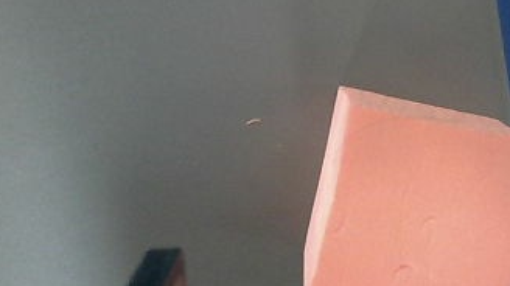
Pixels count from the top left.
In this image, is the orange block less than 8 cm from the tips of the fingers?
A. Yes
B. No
A. Yes
